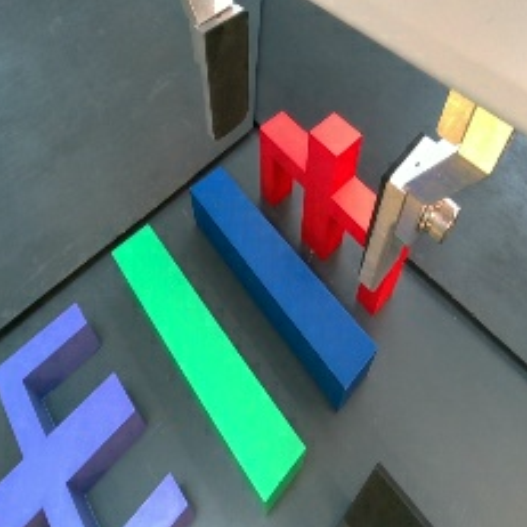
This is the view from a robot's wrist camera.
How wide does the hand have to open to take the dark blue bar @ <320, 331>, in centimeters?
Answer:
The dark blue bar @ <320, 331>: about 4.8 cm.
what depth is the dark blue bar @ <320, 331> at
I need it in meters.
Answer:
Depth: 0.272 m.
